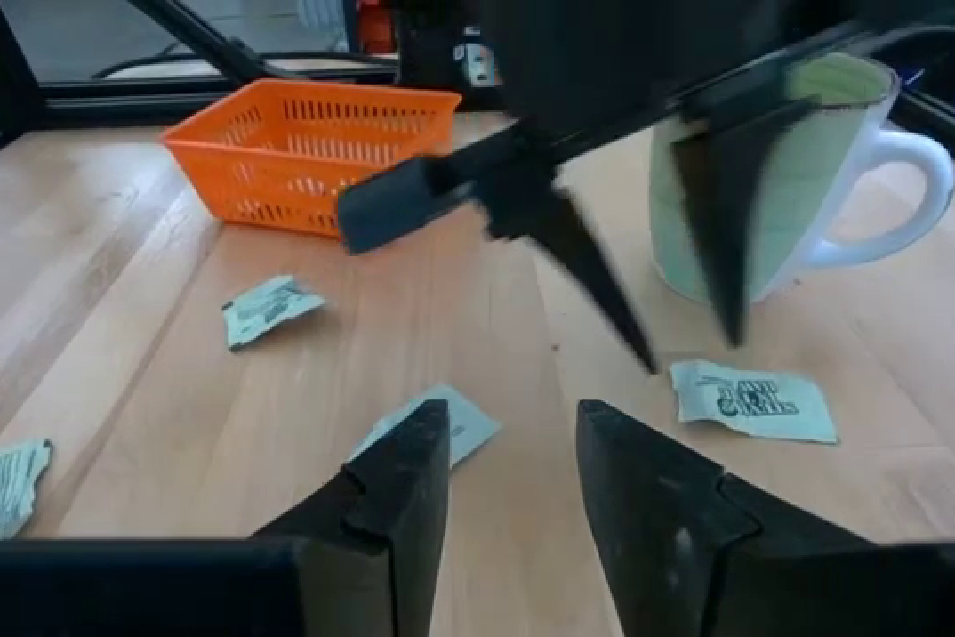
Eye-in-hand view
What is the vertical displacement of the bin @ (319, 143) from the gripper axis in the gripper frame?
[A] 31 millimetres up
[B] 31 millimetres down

[A] 31 millimetres up

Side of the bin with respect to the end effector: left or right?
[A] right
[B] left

[B] left

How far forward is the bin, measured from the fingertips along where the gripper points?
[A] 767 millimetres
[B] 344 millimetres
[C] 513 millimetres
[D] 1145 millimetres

[B] 344 millimetres

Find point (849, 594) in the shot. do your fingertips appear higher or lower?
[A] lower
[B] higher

[B] higher

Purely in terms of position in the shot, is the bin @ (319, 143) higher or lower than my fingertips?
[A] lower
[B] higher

[B] higher

